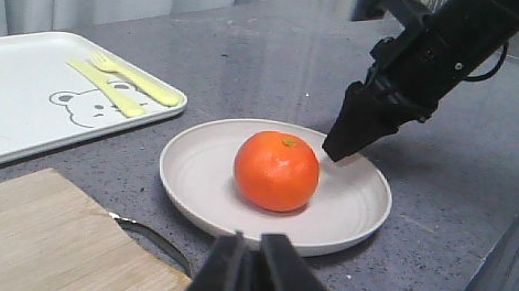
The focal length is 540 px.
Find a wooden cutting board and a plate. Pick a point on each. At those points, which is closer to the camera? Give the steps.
Wooden cutting board: at (11, 262), depth ≈ 34.1 cm
Plate: at (349, 206), depth ≈ 46.9 cm
Depths: 34.1 < 46.9
Closer to the camera: wooden cutting board
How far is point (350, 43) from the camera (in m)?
0.950
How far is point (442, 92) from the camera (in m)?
0.453
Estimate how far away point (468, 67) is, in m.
0.435
